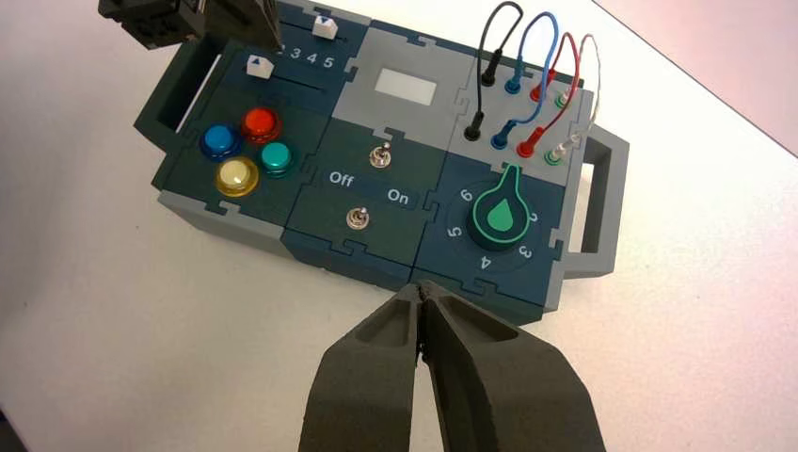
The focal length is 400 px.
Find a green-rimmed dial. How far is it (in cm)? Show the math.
Location: (497, 223)
Edge pixels: (484, 192), (526, 232)
Apparent size = √((526 − 484)² + (232 − 192)²) = 58 px
True size ≈ 4.1 cm
Distance from the camera = focal length × true size / apparent size = 400 × 4.1 / 58 = 28.3 cm
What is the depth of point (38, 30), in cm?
44.5
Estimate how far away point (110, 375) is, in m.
0.341
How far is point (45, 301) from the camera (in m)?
0.357
